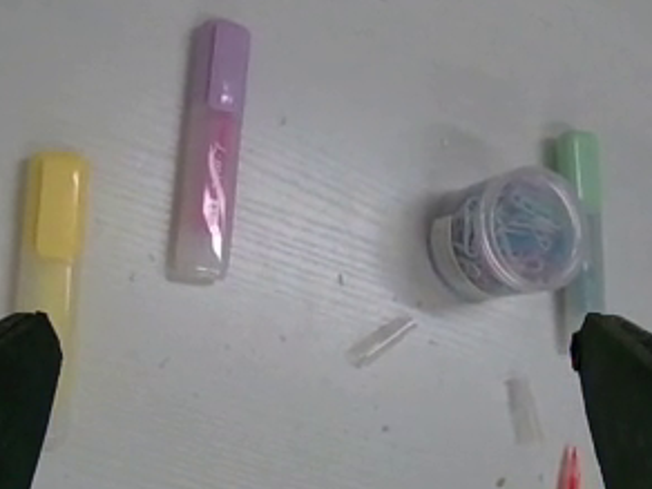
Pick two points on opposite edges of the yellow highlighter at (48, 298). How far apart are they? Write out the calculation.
Actual size ≈ 2.3 cm
Edge pixels: (16, 296), (76, 300)
Size in pixels = √((76 - 16)² + (300 - 296)²) = 60 px
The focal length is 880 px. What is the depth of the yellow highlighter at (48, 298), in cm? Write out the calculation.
Depth = focal length × actual size / size in pixels = 880 × 2.3 / 60 = 33.7 cm
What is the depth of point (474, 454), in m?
0.43
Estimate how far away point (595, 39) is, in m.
0.51
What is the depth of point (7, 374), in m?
0.13
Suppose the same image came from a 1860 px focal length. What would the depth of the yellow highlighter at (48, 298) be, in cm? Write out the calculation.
Depth = focal length × actual size / size in pixels = 1860 × 2.3 / 60 = 71.3 cm
